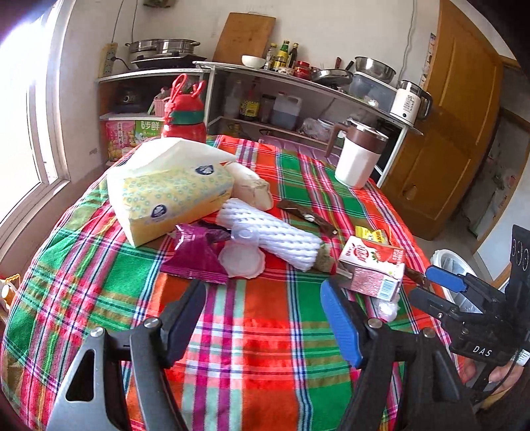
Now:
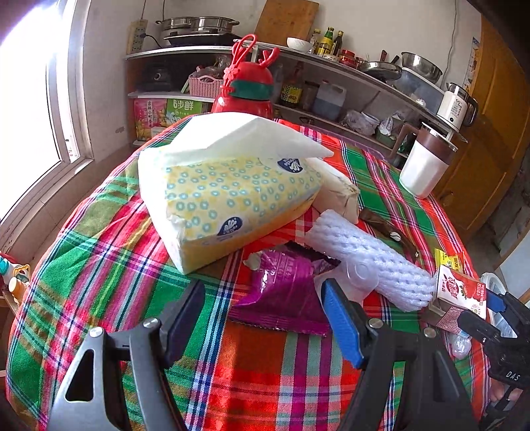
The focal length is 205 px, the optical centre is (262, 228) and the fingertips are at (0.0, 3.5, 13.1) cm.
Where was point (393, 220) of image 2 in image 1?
[314, 207]
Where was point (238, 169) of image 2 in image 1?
[167, 176]
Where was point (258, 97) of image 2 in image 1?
[193, 122]
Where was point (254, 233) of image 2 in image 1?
[181, 217]
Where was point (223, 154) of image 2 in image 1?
[158, 168]
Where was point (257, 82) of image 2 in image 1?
[190, 110]
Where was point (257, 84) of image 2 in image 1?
[191, 112]
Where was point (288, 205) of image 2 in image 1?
[202, 197]
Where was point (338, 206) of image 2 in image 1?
[250, 197]
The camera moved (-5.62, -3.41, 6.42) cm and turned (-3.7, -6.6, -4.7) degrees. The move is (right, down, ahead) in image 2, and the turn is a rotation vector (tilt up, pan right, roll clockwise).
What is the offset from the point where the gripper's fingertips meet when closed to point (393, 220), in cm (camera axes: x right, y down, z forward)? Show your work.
In image 1: (314, 207)
Lens distortion: too large to triangulate
Depth: about 23.3 cm
Right of the camera: about 17.6 cm
Down from the camera: about -1.0 cm
Offset = (right, down, depth) - fingertips = (17.6, -1.0, 23.3) - (0.0, 3.5, 13.1) = (17.6, -4.5, 10.2) cm
Would closing now pinch that exact spot? no
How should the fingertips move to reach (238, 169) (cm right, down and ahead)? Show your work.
In image 1: (167, 176)
Lens distortion: too large to triangulate
Depth: about 13.8 cm
Right of the camera: about -1.7 cm
Down from the camera: about -4.1 cm
Offset = (right, down, depth) - fingertips = (-1.7, -4.1, 13.8) - (0.0, 3.5, 13.1) = (-1.7, -7.6, 0.7) cm
Would closing now pinch that exact spot? no
